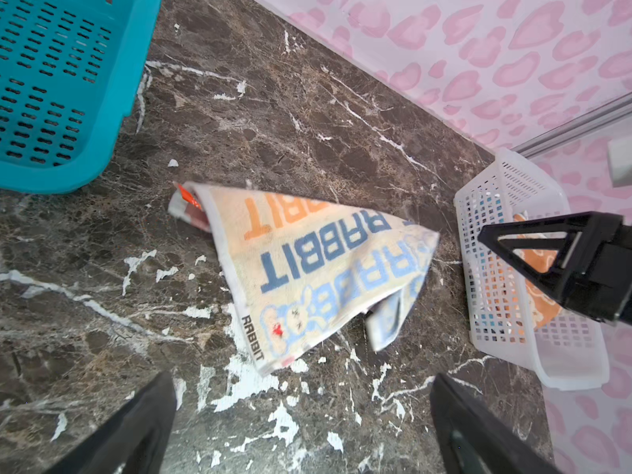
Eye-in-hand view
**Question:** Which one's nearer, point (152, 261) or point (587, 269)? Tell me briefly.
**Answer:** Point (587, 269) is nearer.

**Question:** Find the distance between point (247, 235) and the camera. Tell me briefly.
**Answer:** It's roughly 29.4cm from the lens.

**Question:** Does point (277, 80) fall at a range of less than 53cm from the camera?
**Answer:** yes

